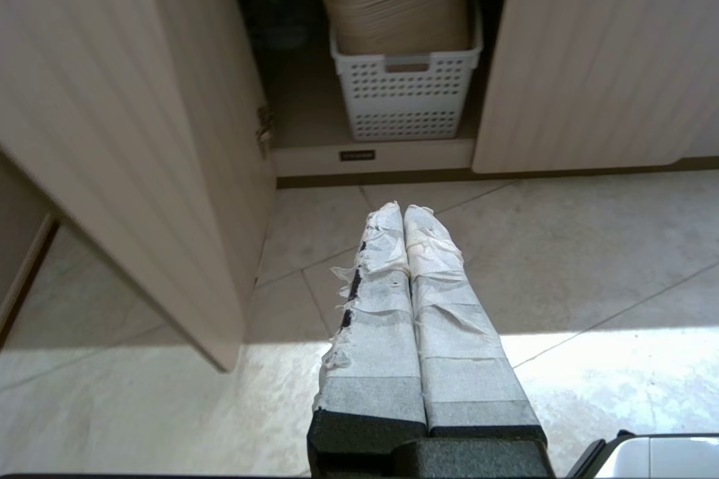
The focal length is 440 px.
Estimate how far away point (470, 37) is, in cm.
80.7
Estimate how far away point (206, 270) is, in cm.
61.0
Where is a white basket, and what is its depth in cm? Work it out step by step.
Pixel: (405, 103)
Opposite edges: (343, 91), (472, 72)
Size in the image = sqrt((472 - 343)**2 + (91 - 72)**2) = 130 px
Physical size ~ 23.7 cm
Distance = focal length * physical size / size in the image = 440 * 23.7 / 130 = 80.2 cm
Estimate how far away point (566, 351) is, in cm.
74.3
